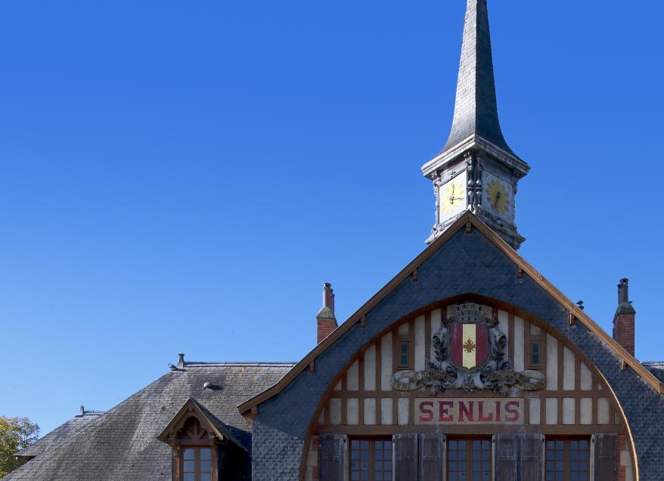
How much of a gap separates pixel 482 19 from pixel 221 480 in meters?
17.1

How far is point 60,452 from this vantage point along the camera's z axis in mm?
25810

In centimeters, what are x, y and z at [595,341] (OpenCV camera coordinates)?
(594, 227, 2288)

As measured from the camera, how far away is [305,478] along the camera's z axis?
2347cm

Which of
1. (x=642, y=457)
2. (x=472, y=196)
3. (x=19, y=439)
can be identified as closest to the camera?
(x=642, y=457)

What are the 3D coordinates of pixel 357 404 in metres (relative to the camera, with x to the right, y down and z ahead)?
(0.58, 3.74, 23.61)

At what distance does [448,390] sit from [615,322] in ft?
16.8

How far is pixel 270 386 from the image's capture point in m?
25.0

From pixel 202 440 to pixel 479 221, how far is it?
809 cm

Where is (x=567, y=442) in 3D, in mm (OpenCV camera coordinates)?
(5346, 4591, 23004)

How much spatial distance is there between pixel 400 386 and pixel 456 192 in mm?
8655

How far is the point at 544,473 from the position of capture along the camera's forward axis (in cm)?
2279

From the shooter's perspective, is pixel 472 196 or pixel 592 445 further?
pixel 472 196

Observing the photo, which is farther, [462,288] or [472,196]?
[472,196]

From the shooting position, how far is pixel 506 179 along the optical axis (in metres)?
30.8

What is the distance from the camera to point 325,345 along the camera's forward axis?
23421 mm

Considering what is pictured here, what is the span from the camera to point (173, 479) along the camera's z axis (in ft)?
78.9

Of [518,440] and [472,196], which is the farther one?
[472,196]

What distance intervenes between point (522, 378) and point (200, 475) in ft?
25.3

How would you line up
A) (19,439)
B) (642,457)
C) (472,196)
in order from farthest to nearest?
(19,439) → (472,196) → (642,457)

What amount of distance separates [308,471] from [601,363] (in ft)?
23.2

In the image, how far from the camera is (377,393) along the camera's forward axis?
23.6 meters

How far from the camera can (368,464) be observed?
925 inches
